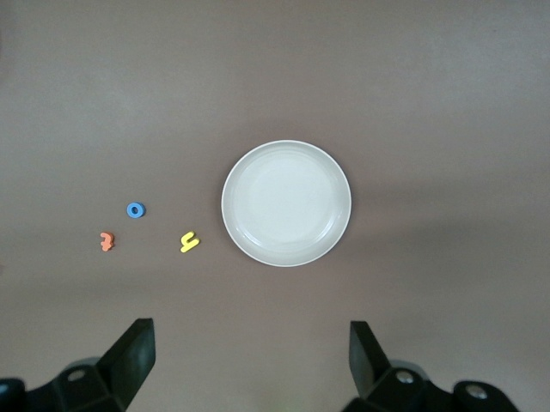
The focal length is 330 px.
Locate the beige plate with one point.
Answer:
(286, 202)

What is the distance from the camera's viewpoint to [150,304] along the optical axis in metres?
0.57

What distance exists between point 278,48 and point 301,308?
0.42m

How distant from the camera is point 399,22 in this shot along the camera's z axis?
478mm

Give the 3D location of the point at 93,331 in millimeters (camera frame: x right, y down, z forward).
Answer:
(-322, 218, 578)

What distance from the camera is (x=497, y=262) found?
0.56 metres

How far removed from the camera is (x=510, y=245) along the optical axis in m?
0.55

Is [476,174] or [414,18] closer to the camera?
[414,18]

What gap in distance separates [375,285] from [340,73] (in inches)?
13.70

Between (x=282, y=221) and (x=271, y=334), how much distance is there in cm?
20.7

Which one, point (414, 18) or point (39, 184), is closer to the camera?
point (414, 18)

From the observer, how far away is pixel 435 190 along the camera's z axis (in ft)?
1.74

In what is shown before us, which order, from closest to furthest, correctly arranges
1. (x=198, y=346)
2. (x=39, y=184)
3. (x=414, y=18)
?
1. (x=414, y=18)
2. (x=39, y=184)
3. (x=198, y=346)

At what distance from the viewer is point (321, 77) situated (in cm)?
49.3

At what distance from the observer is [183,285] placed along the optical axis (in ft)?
1.84

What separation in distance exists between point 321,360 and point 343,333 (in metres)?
0.07

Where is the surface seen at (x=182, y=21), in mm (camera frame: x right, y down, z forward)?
(-136, -267, 473)

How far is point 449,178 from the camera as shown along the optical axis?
0.53 meters
